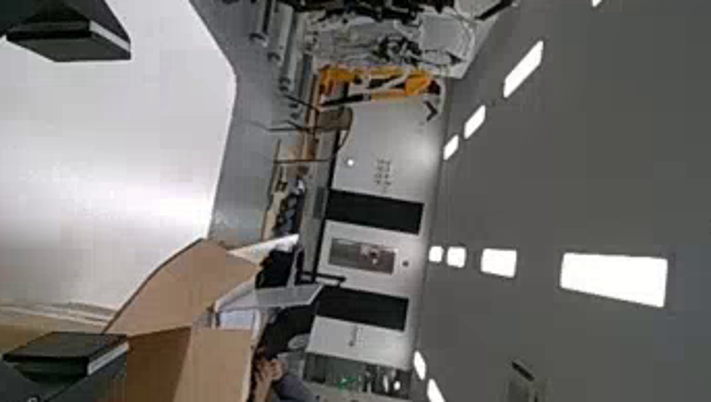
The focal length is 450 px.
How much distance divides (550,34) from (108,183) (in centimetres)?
539.4

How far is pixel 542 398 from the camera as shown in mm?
3756

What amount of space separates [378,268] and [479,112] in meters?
3.762

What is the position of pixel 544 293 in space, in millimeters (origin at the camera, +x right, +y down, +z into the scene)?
(1673, 822, 4071)

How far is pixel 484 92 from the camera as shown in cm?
756.8

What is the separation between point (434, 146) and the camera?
9361 mm

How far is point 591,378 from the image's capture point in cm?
308.3

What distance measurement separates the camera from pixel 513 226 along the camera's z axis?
518.3cm

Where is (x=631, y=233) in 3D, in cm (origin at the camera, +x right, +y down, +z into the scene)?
(174.3, 20.3, 291.1)

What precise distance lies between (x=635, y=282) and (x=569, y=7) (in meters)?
3.050

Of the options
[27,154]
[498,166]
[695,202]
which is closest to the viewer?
[27,154]

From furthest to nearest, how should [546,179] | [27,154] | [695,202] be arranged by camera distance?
[546,179] > [695,202] > [27,154]

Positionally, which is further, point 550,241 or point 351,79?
point 351,79

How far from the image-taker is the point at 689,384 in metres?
2.244

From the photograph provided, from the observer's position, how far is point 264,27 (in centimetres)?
323.0

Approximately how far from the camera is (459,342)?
21.739 ft

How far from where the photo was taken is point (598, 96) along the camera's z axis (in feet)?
11.928

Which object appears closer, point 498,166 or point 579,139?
point 579,139

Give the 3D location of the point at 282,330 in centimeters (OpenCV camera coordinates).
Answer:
(-28.1, 49.9, 171.9)

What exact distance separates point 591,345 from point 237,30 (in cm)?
321.1

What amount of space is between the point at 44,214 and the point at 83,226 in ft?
0.172

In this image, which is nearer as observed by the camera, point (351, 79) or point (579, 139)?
point (579, 139)

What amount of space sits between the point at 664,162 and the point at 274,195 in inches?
140.29
